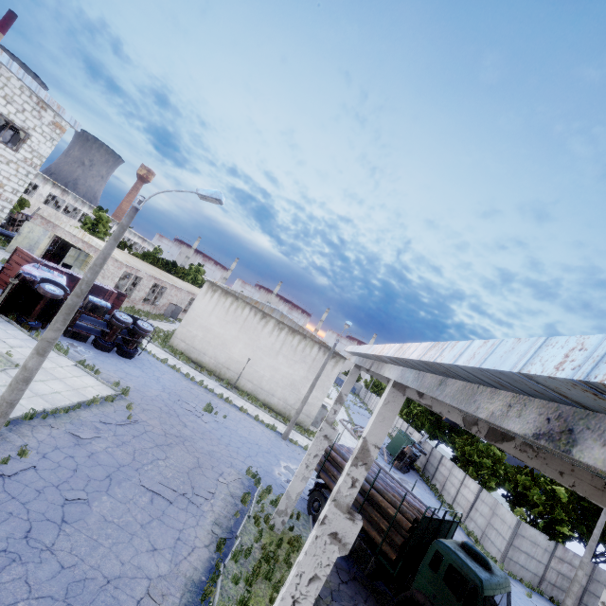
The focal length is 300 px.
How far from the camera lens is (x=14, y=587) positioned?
252 inches

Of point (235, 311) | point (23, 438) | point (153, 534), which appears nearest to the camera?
point (153, 534)

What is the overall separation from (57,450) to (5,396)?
9.02ft

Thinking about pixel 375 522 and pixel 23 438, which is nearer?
pixel 23 438

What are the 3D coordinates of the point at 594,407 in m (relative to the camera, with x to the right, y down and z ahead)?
(1.60, 0.58, 1.67)

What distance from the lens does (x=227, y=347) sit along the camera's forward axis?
30469mm

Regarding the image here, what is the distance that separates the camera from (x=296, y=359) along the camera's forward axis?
1179 inches

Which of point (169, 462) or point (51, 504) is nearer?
point (51, 504)

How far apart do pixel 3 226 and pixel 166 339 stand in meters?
33.3

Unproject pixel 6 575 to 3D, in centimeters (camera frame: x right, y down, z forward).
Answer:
(-639, 586, 652)

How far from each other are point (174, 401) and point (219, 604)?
12865 millimetres

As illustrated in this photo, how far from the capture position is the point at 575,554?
22547 mm

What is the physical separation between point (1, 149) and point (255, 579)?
64.1 feet

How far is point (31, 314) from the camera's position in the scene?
1816 centimetres

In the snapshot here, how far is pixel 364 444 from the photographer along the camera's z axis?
6426 mm

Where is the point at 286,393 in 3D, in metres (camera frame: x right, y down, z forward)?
(-1.61, 8.81, 29.53)

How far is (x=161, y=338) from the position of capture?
1251 inches

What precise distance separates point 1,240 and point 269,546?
44.9 m

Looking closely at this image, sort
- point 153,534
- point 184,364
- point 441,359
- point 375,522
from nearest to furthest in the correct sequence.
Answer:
point 441,359 < point 153,534 < point 375,522 < point 184,364

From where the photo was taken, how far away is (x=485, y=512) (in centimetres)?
2667

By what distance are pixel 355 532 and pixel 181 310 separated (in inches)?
1872

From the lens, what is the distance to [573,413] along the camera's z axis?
187 cm
